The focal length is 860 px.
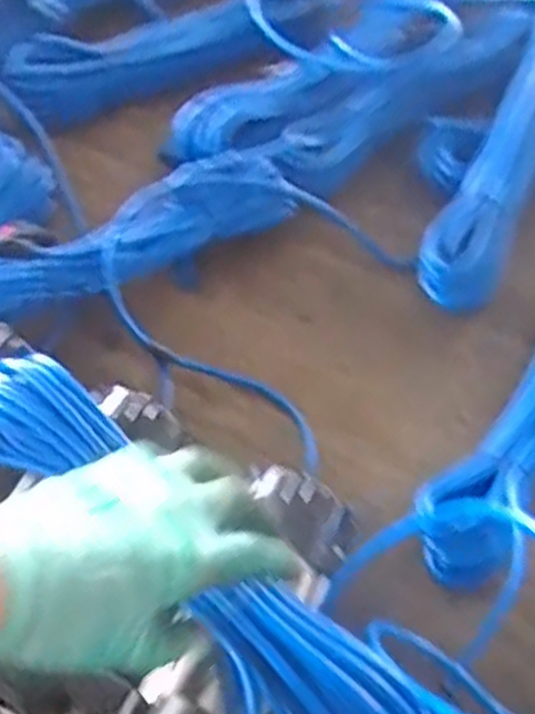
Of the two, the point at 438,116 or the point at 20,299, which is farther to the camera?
the point at 438,116

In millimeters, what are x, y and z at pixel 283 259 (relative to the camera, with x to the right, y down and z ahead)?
(12, -84, 802)

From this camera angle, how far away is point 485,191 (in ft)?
2.652

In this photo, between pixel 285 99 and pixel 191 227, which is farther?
pixel 285 99

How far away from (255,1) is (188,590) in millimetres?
710

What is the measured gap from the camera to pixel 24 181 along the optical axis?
0.773m

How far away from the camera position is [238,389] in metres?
0.718

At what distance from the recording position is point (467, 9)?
0.945 meters

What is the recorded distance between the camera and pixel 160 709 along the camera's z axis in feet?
1.458

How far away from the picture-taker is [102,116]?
88.5cm

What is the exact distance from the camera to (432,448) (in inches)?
29.51

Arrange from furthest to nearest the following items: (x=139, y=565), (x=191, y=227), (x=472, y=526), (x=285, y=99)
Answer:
(x=285, y=99), (x=191, y=227), (x=472, y=526), (x=139, y=565)

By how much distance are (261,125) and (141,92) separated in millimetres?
149

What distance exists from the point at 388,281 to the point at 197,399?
229 millimetres

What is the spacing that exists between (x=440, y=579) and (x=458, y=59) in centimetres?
49.7

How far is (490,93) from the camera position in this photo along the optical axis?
89.2 cm

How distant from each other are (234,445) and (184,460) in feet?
0.950

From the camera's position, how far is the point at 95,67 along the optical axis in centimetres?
85.7

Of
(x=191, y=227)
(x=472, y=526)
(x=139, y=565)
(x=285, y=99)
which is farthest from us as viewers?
(x=285, y=99)

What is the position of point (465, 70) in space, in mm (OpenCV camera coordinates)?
(181, -260, 882)

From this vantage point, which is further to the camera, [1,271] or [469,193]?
[469,193]

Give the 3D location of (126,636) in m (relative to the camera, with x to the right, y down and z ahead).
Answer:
(-0.064, 0.128, 0.379)

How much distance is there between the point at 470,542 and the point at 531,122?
397 mm
